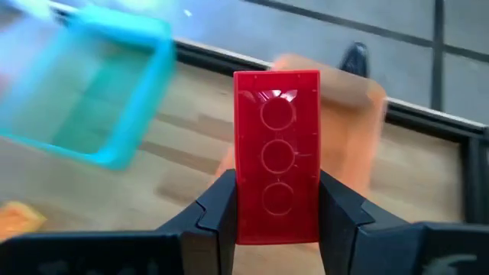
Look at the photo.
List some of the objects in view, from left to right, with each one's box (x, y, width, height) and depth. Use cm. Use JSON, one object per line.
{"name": "turquoise plastic bin", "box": [0, 6, 175, 163], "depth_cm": 33.6}
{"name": "orange object", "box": [0, 202, 46, 39], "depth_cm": 24.5}
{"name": "orange plastic bin", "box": [216, 55, 171, 141], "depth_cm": 29.9}

